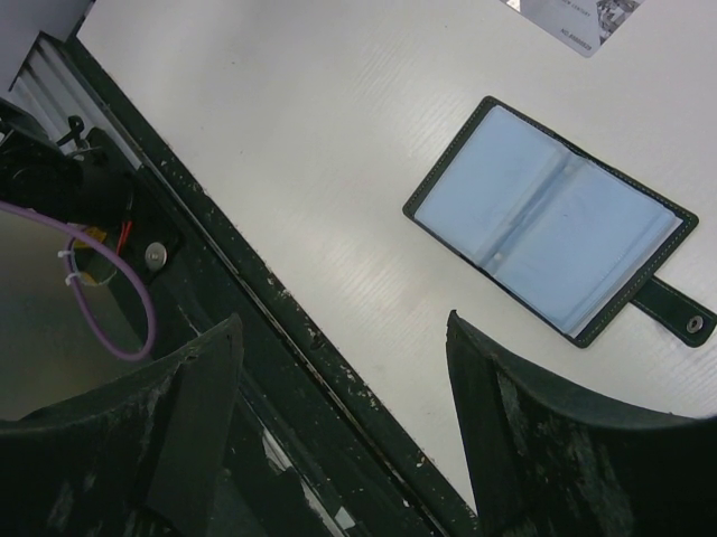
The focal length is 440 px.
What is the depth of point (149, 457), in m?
0.082
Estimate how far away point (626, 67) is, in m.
0.280
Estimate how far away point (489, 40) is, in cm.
31.9
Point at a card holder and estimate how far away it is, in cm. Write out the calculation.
Location: (568, 234)
Edges: (453, 141), (642, 285)
Span in pixels = sqrt((642 - 453)^2 + (285 - 141)^2) = 238 px
Actual span: about 15.8 cm
Depth = focal length * actual span / span in pixels = 440 * 15.8 / 238 = 29.2 cm
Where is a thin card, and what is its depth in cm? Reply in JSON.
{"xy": [584, 22], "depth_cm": 29.2}
